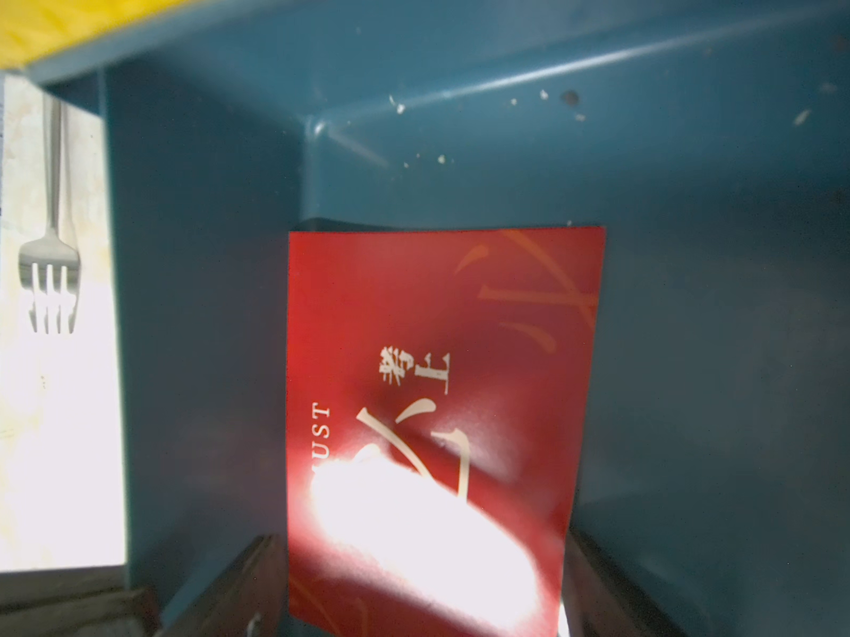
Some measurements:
Query: How far must I push the gripper forward so the fingertips line up with the fork at x=49, y=259?
A: 17.0 centimeters
B: 24.3 centimeters
Result: A
Query: how far to strafe and how far to raise or lower to aim at the fork at x=49, y=259
A: right 25.1 centimeters, up 2.5 centimeters
B: left 25.1 centimeters, down 2.5 centimeters
C: right 25.1 centimeters, down 2.5 centimeters
D: left 25.1 centimeters, up 2.5 centimeters
Result: D
